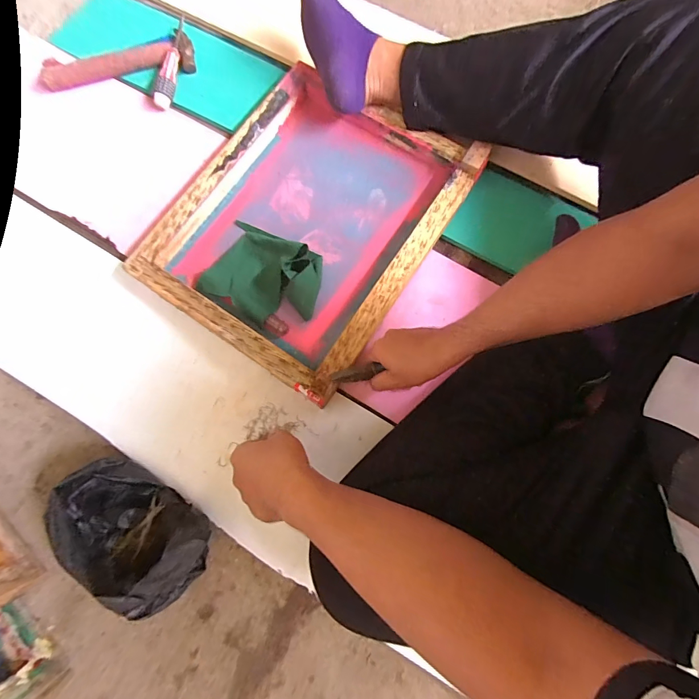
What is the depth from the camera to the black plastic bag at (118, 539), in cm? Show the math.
Edges: (64, 478), (186, 589)
Real size across the view ≈ 20.5 cm
Size in pixels = √((186 - 64)² + (589 - 478)²) = 165 px
Focal length ≈ 380 px
Distance from the camera = focal length · real size / size in pixels = 380 · 20.5 / 165 = 47.2 cm
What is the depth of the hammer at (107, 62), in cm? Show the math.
Edges: (39, 73), (194, 52)
Real size across the view ≈ 28.0 cm
Size in pixels = √((194 - 39)² + (73 - 52)²) = 156 px
Distance from the camera = focal length · real size / size in pixels = 380 · 28.0 / 156 = 68.2 cm
